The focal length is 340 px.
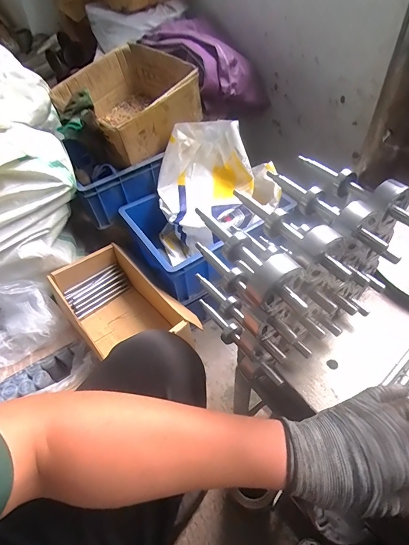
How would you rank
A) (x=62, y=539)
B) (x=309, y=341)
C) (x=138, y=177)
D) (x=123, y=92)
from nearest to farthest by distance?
(x=62, y=539) → (x=309, y=341) → (x=138, y=177) → (x=123, y=92)

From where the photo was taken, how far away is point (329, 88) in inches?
40.58

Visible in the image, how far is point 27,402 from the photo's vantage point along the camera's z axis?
327 millimetres

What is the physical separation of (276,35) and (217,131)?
38.2 cm

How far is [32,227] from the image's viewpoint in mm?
819

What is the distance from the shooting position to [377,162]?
1.226 feet

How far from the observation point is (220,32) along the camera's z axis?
120.3 cm

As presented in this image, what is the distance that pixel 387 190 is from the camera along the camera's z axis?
1.121ft

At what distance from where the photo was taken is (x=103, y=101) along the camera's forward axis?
1016 millimetres

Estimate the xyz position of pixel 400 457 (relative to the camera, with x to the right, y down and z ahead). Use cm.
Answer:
(17.9, 17.0, 31.5)

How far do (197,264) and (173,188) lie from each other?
274 millimetres

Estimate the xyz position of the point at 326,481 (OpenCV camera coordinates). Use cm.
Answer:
(11.3, 19.4, 31.8)

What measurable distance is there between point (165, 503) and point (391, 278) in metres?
0.427

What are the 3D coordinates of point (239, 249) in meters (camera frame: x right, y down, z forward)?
(0.034, -0.023, 0.336)

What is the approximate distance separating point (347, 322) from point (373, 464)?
0.208 metres

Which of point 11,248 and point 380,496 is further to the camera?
point 11,248

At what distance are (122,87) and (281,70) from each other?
51.4cm

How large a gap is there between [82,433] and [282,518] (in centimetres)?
60.3

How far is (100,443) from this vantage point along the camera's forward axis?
0.312 meters

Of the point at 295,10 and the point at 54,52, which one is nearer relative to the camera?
the point at 295,10

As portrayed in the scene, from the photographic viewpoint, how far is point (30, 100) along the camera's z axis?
2.871 feet

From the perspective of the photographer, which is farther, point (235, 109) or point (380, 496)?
point (235, 109)

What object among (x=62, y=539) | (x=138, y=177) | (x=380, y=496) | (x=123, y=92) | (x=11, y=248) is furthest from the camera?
(x=123, y=92)
